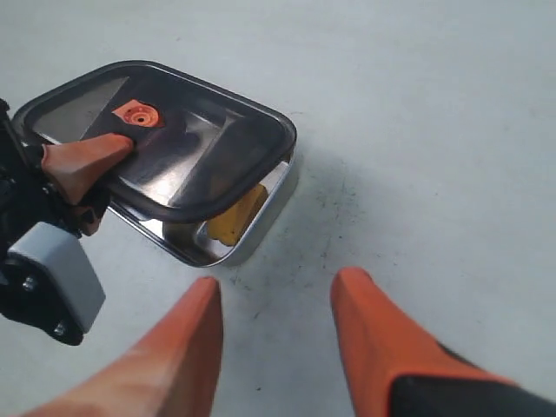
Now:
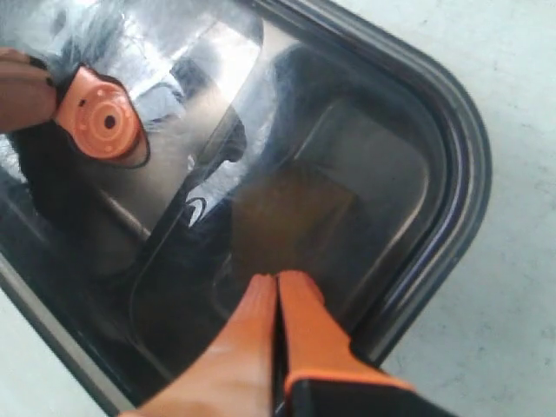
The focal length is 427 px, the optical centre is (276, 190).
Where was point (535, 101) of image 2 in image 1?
[315, 169]
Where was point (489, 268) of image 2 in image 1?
[301, 233]
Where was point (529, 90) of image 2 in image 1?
[313, 165]
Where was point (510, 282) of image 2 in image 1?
[309, 238]
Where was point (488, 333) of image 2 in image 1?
[301, 259]
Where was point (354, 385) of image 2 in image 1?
on the gripper
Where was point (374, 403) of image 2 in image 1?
on the gripper
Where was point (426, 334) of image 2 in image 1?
[278, 265]
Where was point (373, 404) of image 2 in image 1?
on the gripper
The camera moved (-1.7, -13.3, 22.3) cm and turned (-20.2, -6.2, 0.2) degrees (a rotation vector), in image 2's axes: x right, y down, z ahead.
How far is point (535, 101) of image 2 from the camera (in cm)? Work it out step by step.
Match in image 1: (315, 169)
Lens distortion: small
Corrected for the turn = (315, 169) rotated by (20.2, 6.2, -0.2) degrees = (368, 6)
Disparity in x = 368 - 535 = -167 px
Pixels from centre = 368 - 276 = 92 px
Depth = (focal length * move right - pixels from centre * move ahead) / disparity = (427 * (-1.7) - 92 * 22.3) / (-167) = (-725.9 - 2051.6) / (-167) = -2777.5 / (-167) = 16.6 cm
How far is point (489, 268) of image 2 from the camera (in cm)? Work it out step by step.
Match in image 1: (301, 233)
Lens distortion: small
Corrected for the turn = (301, 233) rotated by (20.2, 6.2, -0.2) degrees = (350, 79)
Disparity in y = 79 - 268 = -189 px
Pixels from centre = 79 - 190 = -111 px
Depth = (focal length * move down - pixels from centre * move ahead) / disparity = (427 * (-13.3) - (-111) * 22.3) / (-189) = (-5679.1 - (-2475.3)) / (-189) = -3203.8 / (-189) = 17.0 cm
